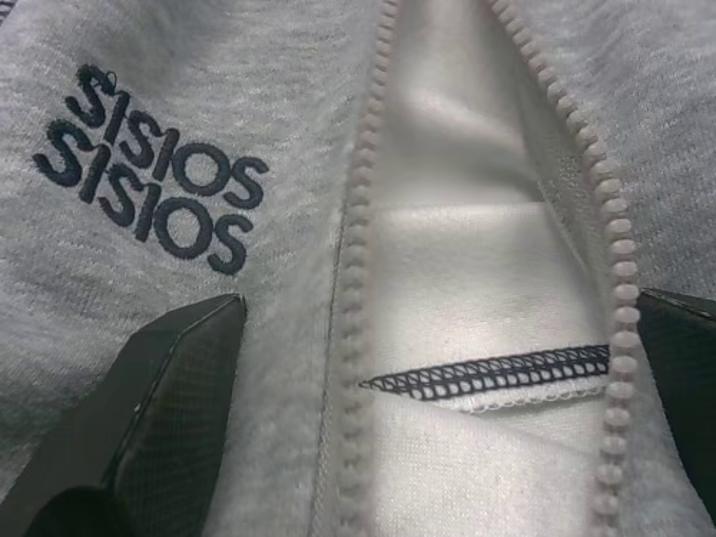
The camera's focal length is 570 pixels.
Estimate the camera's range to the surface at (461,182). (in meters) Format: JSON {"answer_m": 0.114}
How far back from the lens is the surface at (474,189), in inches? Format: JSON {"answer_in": 4.5}
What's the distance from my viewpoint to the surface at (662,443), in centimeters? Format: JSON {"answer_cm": 8.4}
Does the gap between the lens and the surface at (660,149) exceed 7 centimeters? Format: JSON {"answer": true}
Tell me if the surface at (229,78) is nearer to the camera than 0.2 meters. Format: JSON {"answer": true}
